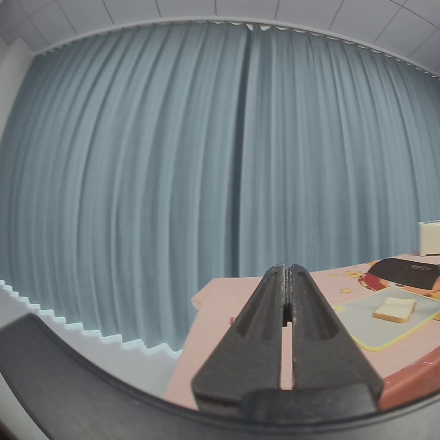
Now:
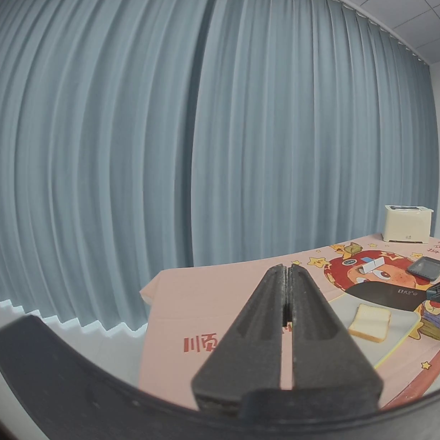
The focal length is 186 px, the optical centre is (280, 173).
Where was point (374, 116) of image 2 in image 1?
[404, 143]
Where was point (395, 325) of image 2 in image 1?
[419, 309]
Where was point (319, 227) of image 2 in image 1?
[360, 254]
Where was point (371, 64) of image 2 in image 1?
[392, 94]
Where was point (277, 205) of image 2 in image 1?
[318, 234]
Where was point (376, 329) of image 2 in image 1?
[400, 311]
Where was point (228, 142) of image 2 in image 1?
[271, 178]
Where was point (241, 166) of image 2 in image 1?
[283, 199]
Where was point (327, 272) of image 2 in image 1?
[360, 280]
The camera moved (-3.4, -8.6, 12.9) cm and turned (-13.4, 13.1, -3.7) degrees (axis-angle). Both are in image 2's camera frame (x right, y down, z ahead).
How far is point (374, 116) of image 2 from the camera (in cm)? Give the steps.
Match in image 1: (404, 143)
Lens distortion: too large to triangulate
Depth ≈ 160.0 cm
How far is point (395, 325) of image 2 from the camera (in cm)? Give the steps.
Match in image 1: (419, 309)
Lens distortion: too large to triangulate
Depth ≈ 28.9 cm
